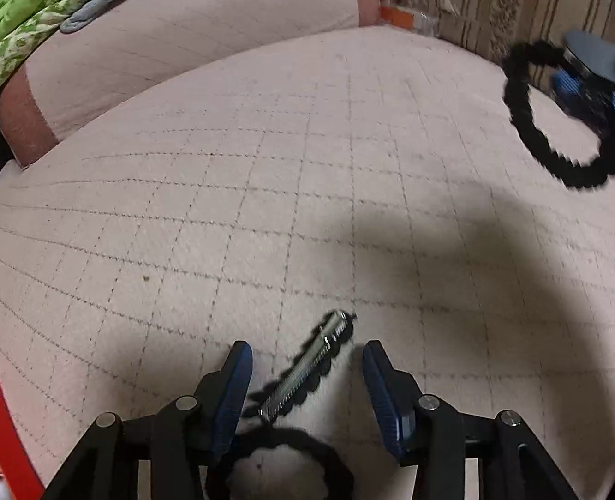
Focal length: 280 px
Operator: Tell me the distance from the viewpoint to pixel (201,396). [inches] No need to be exact.
Robot: 3 inches
Operator: How much distance separates the camera from pixel (308,117)? [inches] No need to be exact.
Robot: 9 inches
Operator: If you measured straight from pixel (308,117) to pixel (201,396) with a ruler, what would you get? [inches] No need to be exact.
Robot: 9 inches
Operator: please estimate depth for pixel (491,203)
[inches] No need to be exact.
Robot: 7 inches
Operator: From the camera, how far is pixel (301,404)? [inches] No need to be exact.
Robot: 4 inches
Operator: What distance is pixel (295,411) from the camera at? [inches] No need to be exact.
Robot: 4 inches
Operator: How far are pixel (491,203) and pixel (295,411) from each other? [inches] No need to be exact.
Robot: 7 inches
